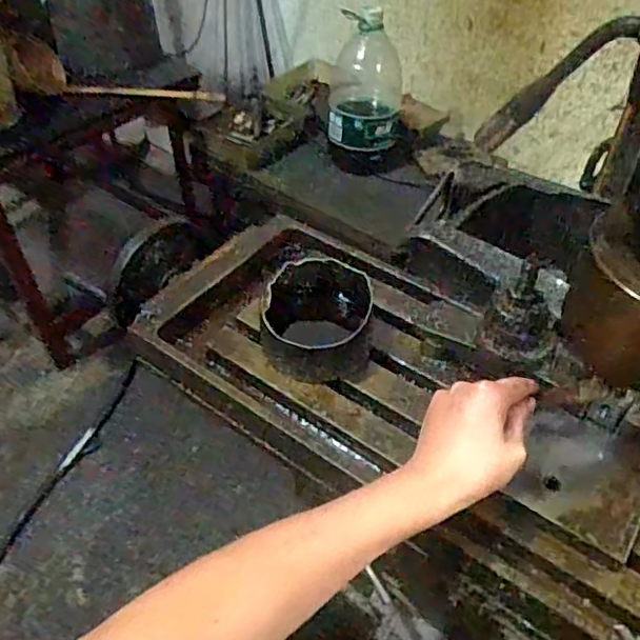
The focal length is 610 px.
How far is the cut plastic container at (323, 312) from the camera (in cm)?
58.2
